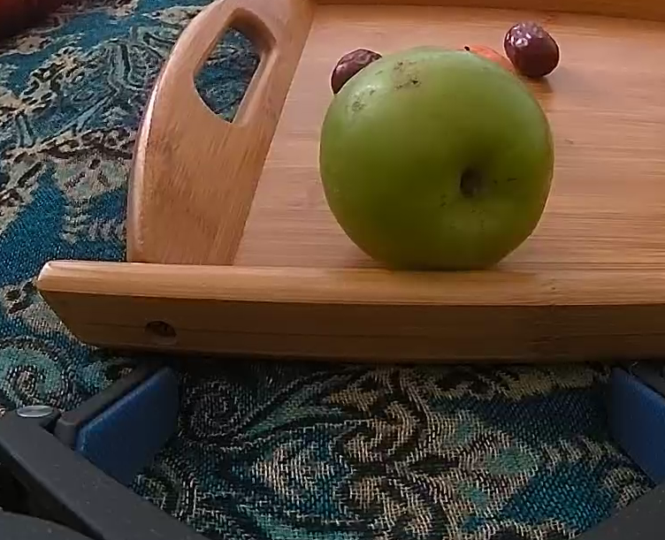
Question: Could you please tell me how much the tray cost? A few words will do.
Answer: I can't tell from the photo.

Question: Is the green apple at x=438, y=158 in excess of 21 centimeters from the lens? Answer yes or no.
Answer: no

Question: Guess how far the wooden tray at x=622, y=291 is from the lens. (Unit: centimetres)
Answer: 13.9

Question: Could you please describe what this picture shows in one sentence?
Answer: A green apple sits in a wooden tray with small dark reddish-purple objects behind it, on a patterned teal fabric, with the open gripper's blue-padded fingers visible at the bottom.

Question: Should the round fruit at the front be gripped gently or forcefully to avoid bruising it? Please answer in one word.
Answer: Gently

